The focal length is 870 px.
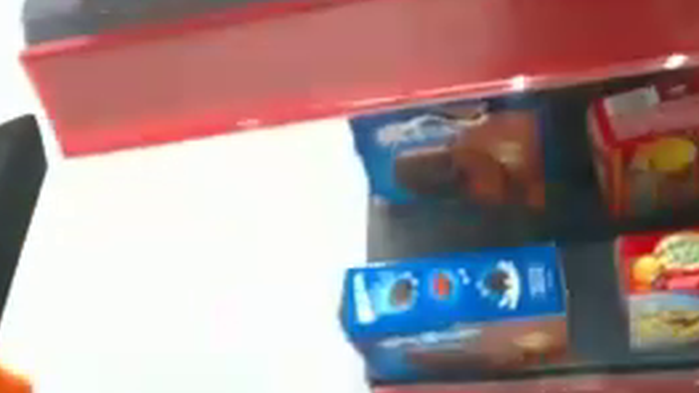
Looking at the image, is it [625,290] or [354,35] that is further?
[625,290]

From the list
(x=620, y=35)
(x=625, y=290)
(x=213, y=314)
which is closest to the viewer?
(x=620, y=35)

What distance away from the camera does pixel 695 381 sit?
0.552 meters

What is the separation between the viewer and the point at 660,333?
1.754ft

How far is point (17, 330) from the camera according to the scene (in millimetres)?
1253

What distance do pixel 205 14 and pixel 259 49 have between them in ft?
0.065

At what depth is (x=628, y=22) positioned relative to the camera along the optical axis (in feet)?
0.803

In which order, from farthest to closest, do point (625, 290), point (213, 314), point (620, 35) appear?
point (213, 314), point (625, 290), point (620, 35)

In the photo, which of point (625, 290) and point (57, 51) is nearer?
point (57, 51)

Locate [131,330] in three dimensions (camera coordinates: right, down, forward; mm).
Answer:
(-302, 188, 1198)

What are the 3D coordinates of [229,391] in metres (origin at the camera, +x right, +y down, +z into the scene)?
(-0.154, 0.254, 1.120)

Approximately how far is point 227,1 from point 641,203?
40.6cm

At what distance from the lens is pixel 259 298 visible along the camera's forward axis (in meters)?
1.173

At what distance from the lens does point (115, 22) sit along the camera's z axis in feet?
0.902

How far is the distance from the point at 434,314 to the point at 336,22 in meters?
0.298

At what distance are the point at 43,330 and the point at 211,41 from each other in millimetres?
1073

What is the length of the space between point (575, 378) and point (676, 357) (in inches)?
2.46

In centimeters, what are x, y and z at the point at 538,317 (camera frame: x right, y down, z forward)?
(10.8, 7.0, 50.8)

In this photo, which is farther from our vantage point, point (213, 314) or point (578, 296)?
point (213, 314)

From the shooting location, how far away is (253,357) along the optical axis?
1134 millimetres

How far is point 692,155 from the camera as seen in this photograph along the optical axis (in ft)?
1.831

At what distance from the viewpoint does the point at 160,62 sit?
0.274 metres

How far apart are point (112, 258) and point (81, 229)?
8.1 centimetres
